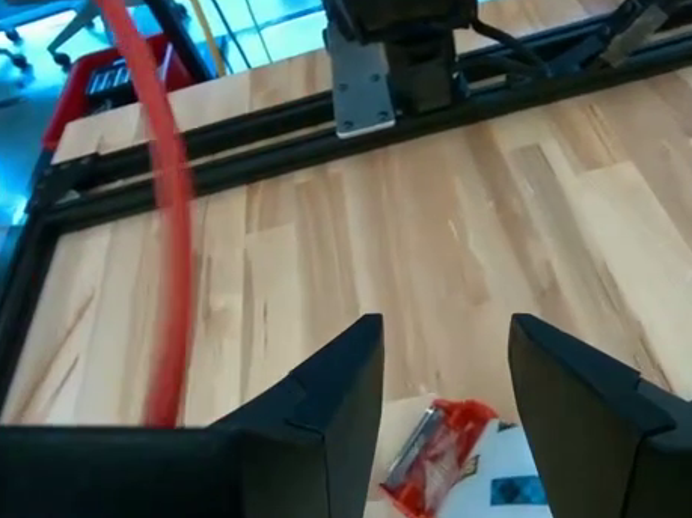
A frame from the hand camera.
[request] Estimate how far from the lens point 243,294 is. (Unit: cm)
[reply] 37.5 cm
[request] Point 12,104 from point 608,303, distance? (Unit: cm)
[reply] 296.4 cm
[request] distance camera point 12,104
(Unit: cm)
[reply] 252.9 cm
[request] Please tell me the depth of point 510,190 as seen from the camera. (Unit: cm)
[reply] 35.7 cm
